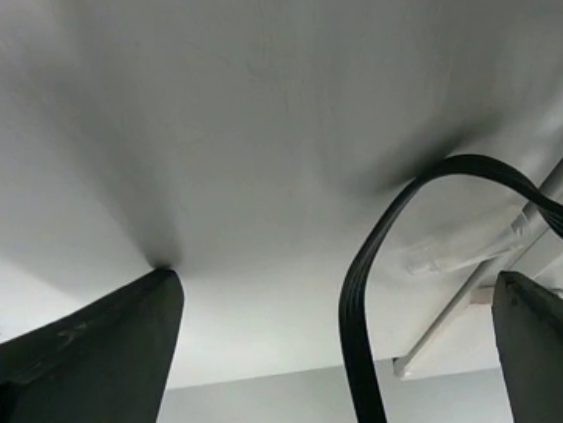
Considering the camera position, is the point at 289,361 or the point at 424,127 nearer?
the point at 424,127

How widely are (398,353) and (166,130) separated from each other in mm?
274

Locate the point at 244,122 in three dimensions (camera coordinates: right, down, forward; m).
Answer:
(-0.005, -0.013, 0.090)

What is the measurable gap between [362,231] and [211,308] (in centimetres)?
6.9

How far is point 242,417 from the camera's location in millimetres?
426

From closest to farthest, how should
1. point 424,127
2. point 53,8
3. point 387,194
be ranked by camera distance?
point 53,8 → point 424,127 → point 387,194

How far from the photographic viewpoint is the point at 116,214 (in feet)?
0.386

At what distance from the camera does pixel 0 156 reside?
0.094 meters

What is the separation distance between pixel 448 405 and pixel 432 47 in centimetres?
38.7

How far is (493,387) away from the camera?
416mm

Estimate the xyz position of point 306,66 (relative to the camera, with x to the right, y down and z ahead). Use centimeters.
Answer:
(0.3, -1.9, 7.9)

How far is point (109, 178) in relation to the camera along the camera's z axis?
104 millimetres

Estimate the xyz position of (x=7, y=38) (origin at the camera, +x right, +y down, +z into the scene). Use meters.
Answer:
(-0.030, -0.019, 0.070)

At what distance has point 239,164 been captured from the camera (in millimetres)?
103

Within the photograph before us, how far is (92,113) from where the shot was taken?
0.085 meters

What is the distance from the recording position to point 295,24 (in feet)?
0.233

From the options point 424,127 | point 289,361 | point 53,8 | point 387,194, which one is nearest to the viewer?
point 53,8

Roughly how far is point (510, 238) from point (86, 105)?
103mm

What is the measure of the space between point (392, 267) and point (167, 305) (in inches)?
2.47

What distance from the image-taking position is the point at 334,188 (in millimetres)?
115

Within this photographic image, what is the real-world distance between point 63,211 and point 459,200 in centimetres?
7.8

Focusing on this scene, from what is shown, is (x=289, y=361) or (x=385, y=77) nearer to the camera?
(x=385, y=77)

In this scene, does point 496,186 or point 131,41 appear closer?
point 131,41
